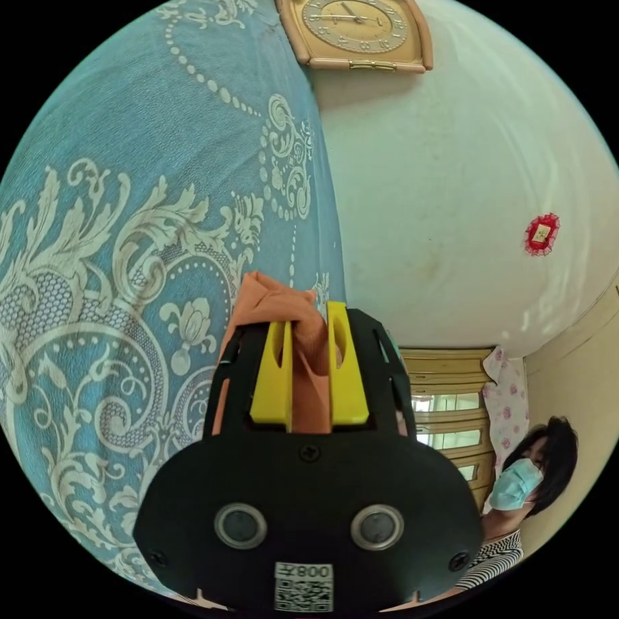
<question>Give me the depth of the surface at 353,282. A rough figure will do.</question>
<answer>The surface at 353,282 lies at roughly 124 centimeters from the camera.</answer>
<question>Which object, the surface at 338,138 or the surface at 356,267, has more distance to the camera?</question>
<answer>Out of the surface at 338,138 and the surface at 356,267, the one further from the camera is the surface at 356,267.</answer>
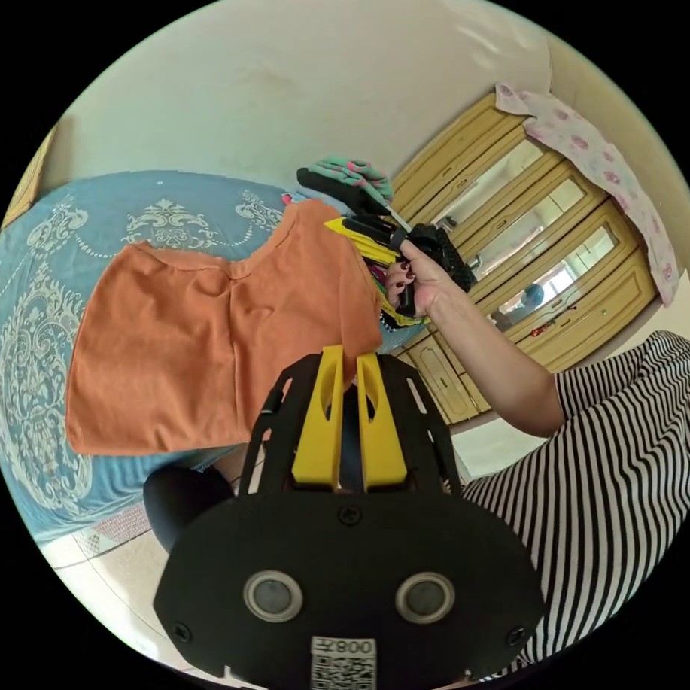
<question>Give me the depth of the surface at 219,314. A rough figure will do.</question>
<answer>The surface at 219,314 lies at roughly 38 centimeters from the camera.</answer>
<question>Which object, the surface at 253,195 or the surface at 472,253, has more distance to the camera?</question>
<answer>Out of the surface at 253,195 and the surface at 472,253, the one further from the camera is the surface at 472,253.</answer>
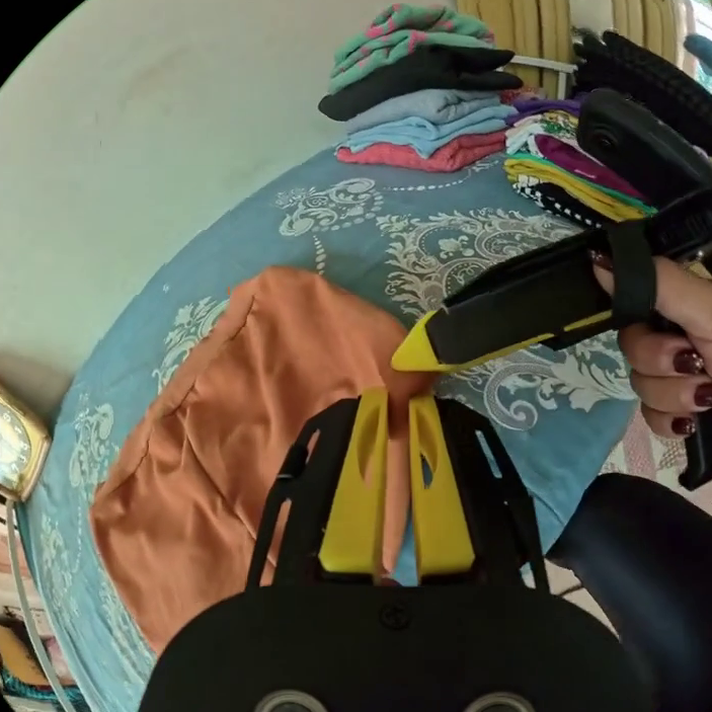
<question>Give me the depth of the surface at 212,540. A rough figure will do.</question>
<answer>The surface at 212,540 lies at roughly 28 centimeters from the camera.</answer>
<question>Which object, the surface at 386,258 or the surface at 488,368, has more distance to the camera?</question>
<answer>Out of the surface at 386,258 and the surface at 488,368, the one further from the camera is the surface at 386,258.</answer>
